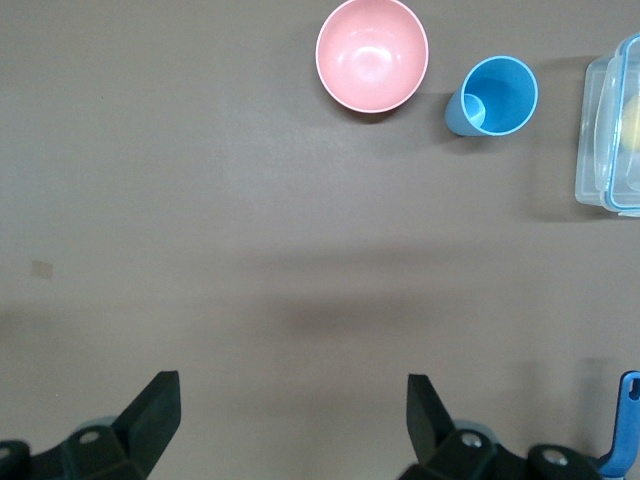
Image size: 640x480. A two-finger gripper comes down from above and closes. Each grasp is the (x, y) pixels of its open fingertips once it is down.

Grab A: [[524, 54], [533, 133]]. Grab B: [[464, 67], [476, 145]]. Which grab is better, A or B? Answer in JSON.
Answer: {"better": "B", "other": "slips"}

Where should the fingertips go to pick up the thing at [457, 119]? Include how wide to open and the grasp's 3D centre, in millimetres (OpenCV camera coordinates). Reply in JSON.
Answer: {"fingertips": [[470, 66], [485, 143]], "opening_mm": 90, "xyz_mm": [180, -158, 447]}

